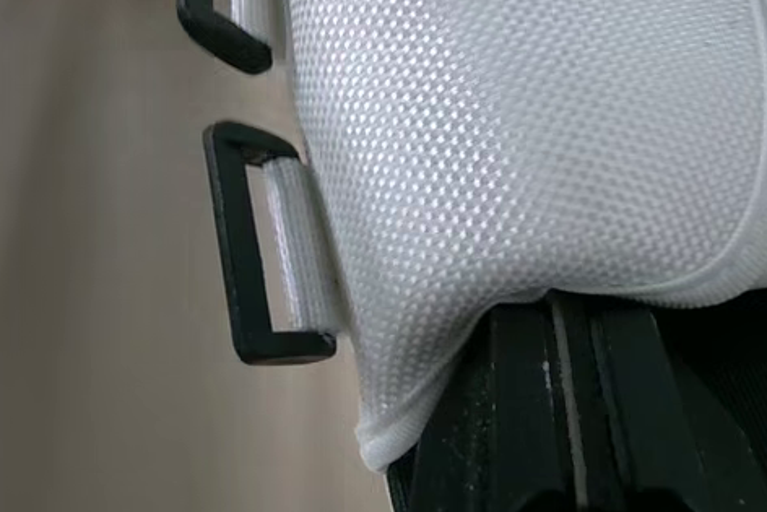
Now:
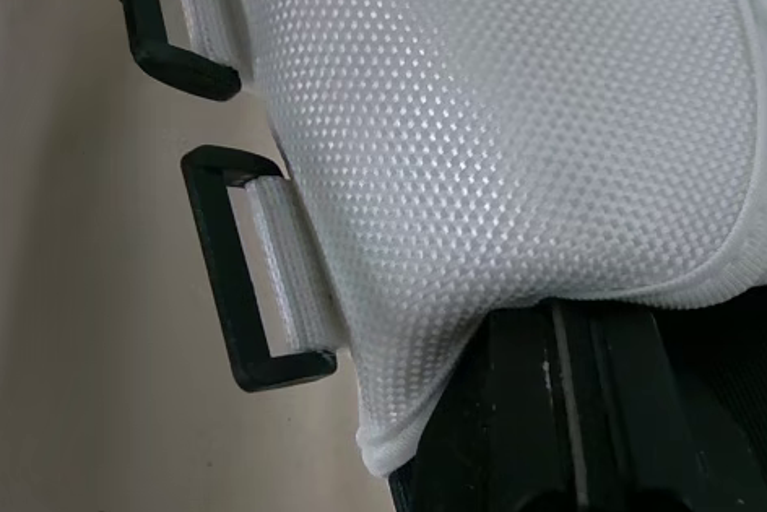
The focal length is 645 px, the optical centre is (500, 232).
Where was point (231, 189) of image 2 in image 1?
[249, 167]
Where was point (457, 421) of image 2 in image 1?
on the gripper
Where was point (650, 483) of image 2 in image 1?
on the gripper
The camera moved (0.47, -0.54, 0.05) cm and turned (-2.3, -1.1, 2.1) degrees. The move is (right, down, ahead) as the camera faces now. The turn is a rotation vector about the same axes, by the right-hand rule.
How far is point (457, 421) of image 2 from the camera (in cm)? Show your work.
In image 1: it moves with the camera, so can't triangulate
Estimated depth ~ 6.7 cm
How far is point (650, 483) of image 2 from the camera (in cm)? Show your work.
In image 1: it moves with the camera, so can't triangulate
Estimated depth ~ 5.7 cm
